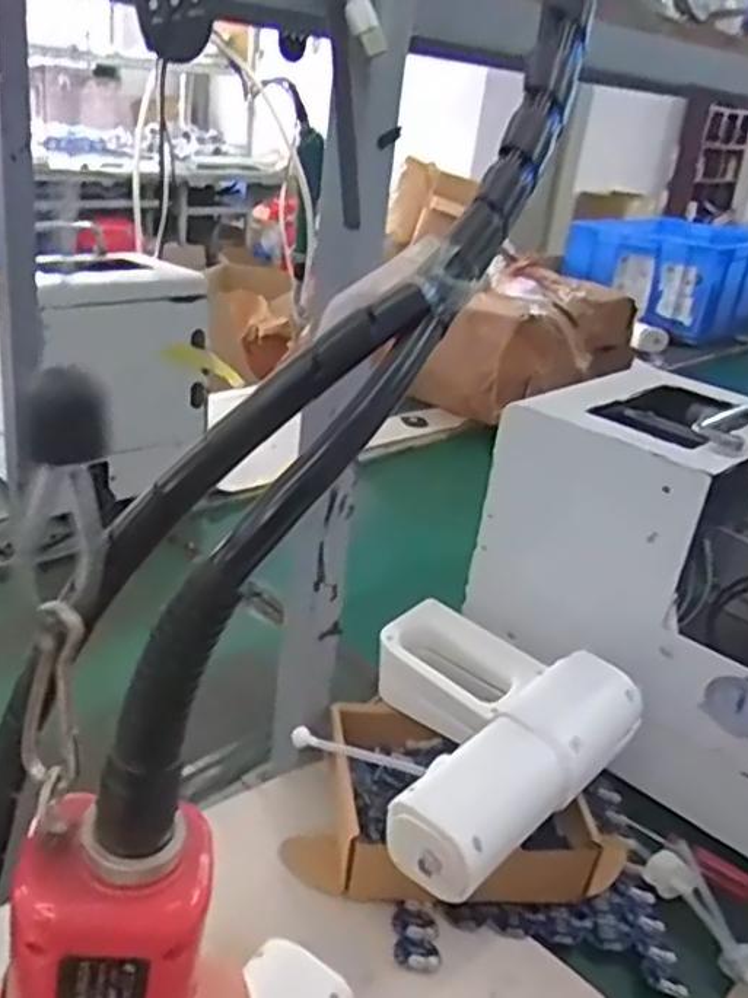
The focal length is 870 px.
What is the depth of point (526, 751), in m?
0.56
